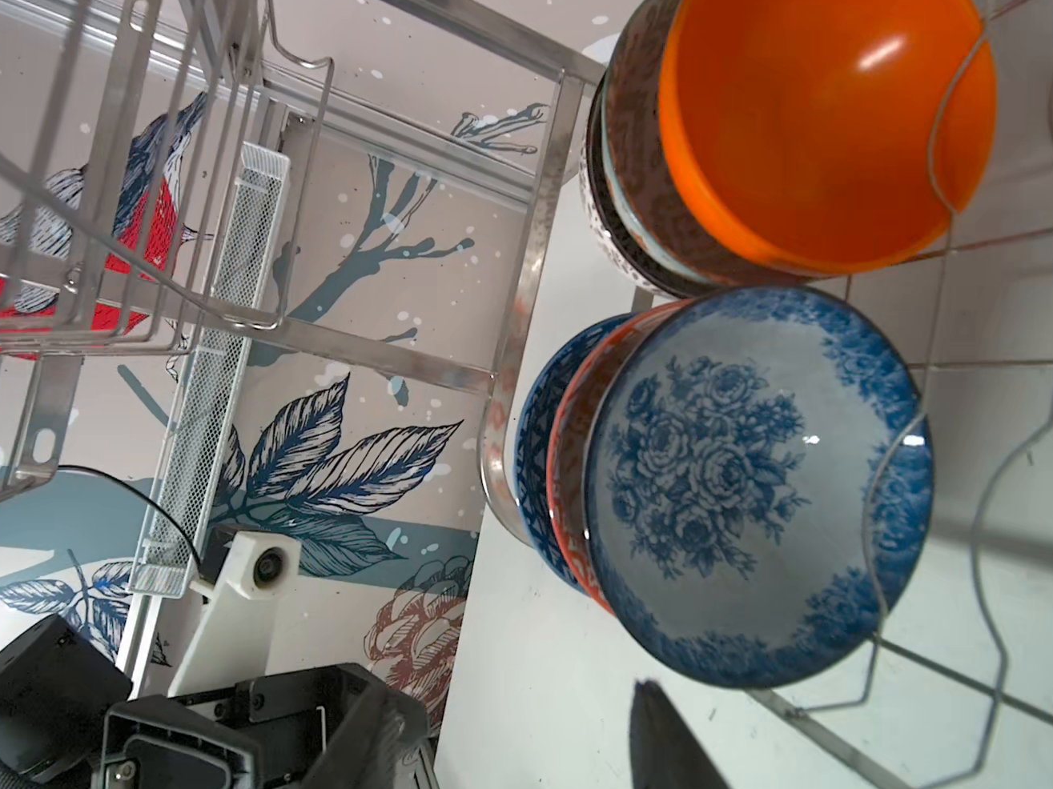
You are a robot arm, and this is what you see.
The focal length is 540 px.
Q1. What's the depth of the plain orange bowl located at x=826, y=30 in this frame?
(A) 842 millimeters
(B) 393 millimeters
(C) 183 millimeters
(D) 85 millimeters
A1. C

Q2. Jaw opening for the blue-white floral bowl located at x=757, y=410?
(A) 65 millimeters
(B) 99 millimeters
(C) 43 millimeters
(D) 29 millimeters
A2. B

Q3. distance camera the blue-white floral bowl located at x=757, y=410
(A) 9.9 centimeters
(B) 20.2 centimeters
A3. B

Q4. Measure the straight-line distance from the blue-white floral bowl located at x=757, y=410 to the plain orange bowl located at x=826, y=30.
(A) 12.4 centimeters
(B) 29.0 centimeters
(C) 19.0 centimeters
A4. A

